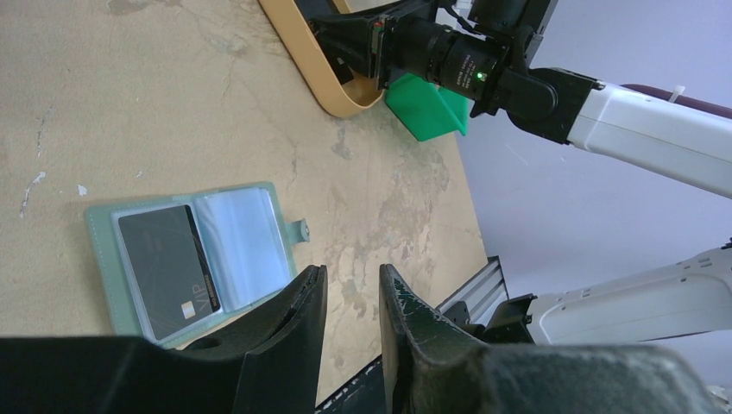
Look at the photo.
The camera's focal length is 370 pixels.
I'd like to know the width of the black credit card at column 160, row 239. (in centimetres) 5.0
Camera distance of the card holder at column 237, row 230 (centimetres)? 30.6
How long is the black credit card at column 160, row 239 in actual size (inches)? 3.3
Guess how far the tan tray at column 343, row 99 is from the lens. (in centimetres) 41.3
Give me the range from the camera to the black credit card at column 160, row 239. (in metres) 0.259
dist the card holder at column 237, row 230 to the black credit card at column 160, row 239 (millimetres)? 60
